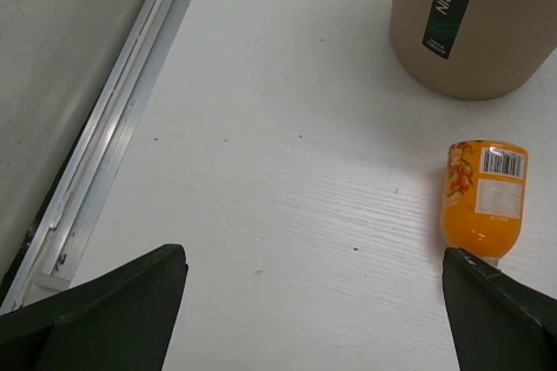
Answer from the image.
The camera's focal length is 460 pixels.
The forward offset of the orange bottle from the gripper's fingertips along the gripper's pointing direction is 16.0 centimeters.
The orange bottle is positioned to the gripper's right.
